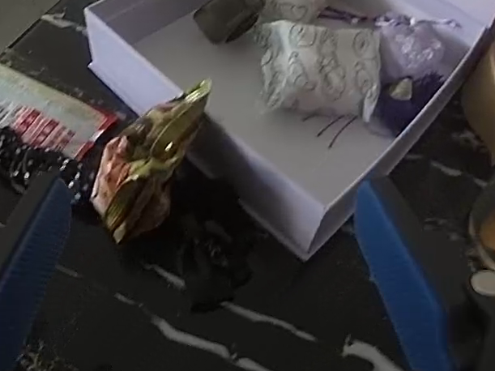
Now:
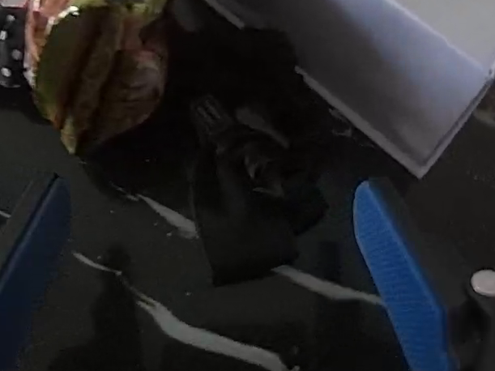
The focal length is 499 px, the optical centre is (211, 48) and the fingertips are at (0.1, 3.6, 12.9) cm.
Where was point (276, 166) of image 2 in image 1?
[224, 251]
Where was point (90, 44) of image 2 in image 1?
[138, 191]
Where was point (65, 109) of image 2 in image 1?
[121, 220]
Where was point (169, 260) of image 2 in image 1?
[168, 298]
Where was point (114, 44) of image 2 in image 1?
[150, 191]
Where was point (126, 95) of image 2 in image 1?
[153, 214]
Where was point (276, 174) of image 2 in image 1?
[224, 255]
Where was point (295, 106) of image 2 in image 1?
[236, 221]
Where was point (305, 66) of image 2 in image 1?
[243, 199]
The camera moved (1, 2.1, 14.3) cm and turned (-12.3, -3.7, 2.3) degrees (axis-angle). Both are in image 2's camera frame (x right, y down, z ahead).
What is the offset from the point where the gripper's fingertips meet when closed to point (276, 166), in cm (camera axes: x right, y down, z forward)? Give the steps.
In image 1: (224, 251)
Lens distortion: too large to triangulate
Depth by eye ~ 14.3 cm
Right of the camera = (x - centre x) * depth / focal length = (276 - 211) * 14.3 / 499 = 1.9 cm
Down from the camera = (y - centre y) * depth / focal length = (166 - 48) * 14.3 / 499 = 3.4 cm
Offset = (right, down, depth) - fingertips = (1.9, 3.4, 14.3) - (0.1, 3.6, 12.9) = (1.8, -0.2, 1.4) cm
Would closing now pinch that exact spot? maybe
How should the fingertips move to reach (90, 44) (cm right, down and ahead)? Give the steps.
In image 1: (138, 191)
Lens distortion: small
Without the rotation = (138, 191) rotated by (12.3, 3.7, -2.3) degrees = (176, 82)
Shift in x = 176 - 90 = 86 px
Pixels from centre = 176 - 211 = -35 px
Depth = (focal length * move right - pixels from centre * move ahead) / shift = (499 * 1 - (-35) * 14.3) / 86 = (499 - (-500.5)) / 86 = 999.5 / 86 = 11.6 cm
Right of the camera = (x - centre x) * depth / focal length = (90 - 211) * 11.6 / 499 = -2.8 cm
Down from the camera = (y - centre y) * depth / focal length = (44 - 48) * 11.6 / 499 = -0.1 cm
Offset = (right, down, depth) - fingertips = (-2.8, -0.1, 11.6) - (0.1, 3.6, 12.9) = (-2.9, -3.7, -1.3) cm
Would closing now pinch that exact spot? no
